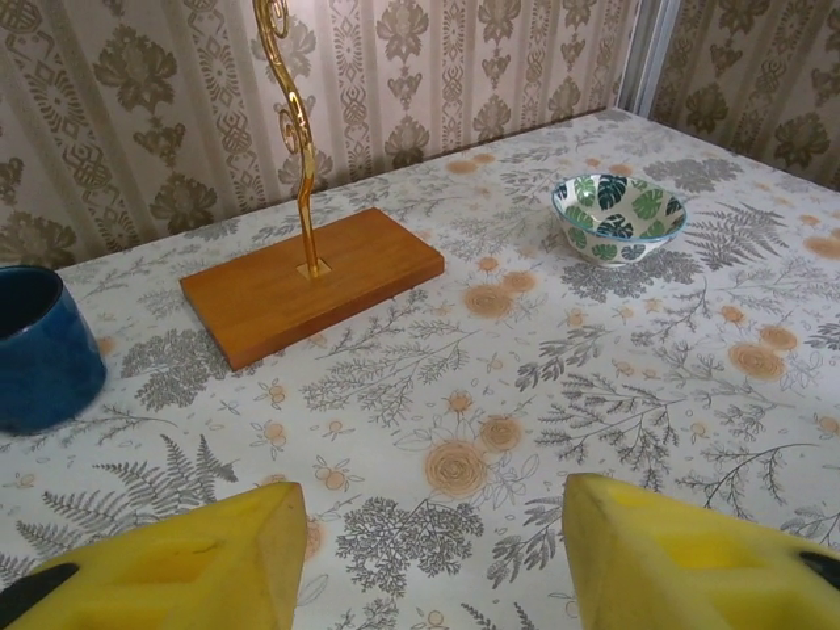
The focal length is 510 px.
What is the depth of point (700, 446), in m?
0.344
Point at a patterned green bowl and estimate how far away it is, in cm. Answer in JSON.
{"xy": [617, 219], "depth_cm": 52.9}
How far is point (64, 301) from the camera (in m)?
0.337
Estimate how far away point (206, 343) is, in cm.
42.2
